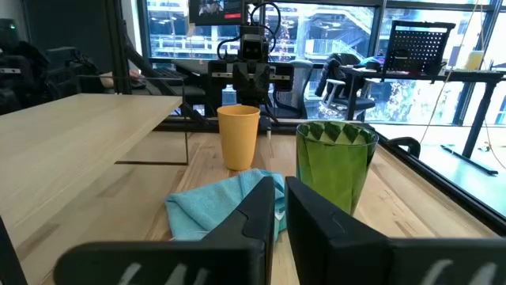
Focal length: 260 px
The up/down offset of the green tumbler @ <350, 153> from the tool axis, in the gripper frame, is 5.2 cm down.
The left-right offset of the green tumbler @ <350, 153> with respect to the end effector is 8.9 cm to the right.
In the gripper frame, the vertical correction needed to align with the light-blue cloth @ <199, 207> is 16.8 cm down.
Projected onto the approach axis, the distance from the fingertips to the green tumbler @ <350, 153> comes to 16.1 cm.
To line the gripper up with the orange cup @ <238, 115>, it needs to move 4.7 cm to the left.
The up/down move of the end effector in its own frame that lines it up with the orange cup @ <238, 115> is 6.4 cm down.
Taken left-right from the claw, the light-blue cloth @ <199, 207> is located 9.8 cm to the left.
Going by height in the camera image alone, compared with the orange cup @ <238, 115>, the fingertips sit lower.
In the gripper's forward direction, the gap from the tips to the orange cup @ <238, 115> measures 37.3 cm.
